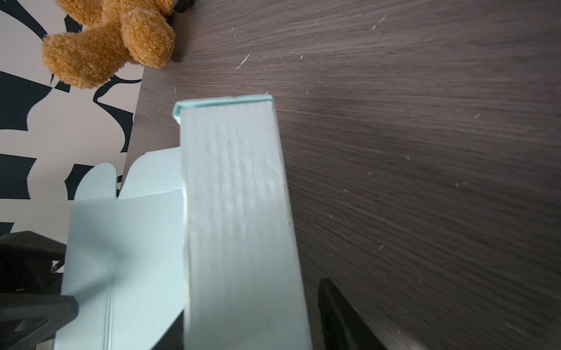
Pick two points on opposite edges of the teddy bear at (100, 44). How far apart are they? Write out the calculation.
Real size ≈ 18.4 cm
Opposite edges: (43, 44), (173, 44)
Size in pixels = 173 - 43 = 130 px
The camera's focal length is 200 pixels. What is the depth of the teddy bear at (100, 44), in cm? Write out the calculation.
Distance = focal length · real size / size in pixels = 200 · 18.4 / 130 = 28.3 cm
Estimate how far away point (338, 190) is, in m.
0.13
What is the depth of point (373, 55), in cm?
12.7
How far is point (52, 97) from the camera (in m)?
0.47
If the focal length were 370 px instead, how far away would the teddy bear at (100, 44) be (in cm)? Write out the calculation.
Distance = focal length · real size / size in pixels = 370 · 18.4 / 130 = 52.4 cm
